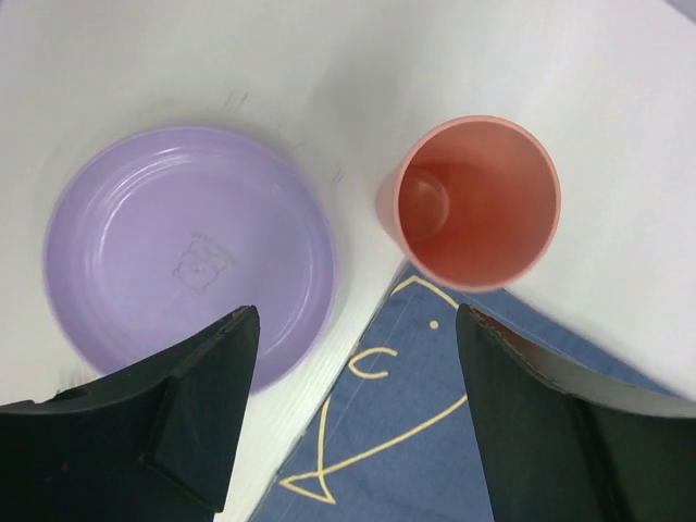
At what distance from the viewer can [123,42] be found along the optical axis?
0.300 meters

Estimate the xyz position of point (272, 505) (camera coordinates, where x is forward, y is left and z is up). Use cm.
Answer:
(34.7, 6.7, -20.1)

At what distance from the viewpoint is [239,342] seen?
12.6cm

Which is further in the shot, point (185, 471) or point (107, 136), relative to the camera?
point (107, 136)

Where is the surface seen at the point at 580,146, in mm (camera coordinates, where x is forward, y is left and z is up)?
(345, -186, 95)

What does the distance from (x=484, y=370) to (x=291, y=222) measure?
0.232 m

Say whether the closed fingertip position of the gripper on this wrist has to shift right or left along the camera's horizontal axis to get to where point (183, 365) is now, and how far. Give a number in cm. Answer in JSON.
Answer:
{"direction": "left", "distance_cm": 3.8}

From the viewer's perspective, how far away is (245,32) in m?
0.308

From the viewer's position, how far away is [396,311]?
0.340 meters

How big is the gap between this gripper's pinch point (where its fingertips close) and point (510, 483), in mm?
71

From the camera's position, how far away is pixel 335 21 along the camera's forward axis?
1.030ft

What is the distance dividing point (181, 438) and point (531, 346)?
0.269ft

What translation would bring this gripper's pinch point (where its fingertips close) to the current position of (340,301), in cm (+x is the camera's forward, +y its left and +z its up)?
(18.8, 1.1, -1.2)

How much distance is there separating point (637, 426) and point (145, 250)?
1.070ft

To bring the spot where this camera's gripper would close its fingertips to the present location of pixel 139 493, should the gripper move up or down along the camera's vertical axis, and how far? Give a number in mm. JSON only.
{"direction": "down", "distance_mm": 20}

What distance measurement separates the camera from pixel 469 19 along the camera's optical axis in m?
0.324

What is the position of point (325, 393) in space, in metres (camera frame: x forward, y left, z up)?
(0.343, 0.023, -0.106)

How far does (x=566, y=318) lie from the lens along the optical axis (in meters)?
0.359

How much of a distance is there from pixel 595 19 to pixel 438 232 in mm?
212

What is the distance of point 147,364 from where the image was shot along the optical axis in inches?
3.66

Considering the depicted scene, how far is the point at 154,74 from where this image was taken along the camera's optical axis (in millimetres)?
304

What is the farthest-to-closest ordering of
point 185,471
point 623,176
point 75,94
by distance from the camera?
point 623,176 > point 75,94 > point 185,471

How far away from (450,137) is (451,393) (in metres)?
0.216

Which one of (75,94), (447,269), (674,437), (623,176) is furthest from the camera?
(623,176)

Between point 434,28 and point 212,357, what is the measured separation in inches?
12.31
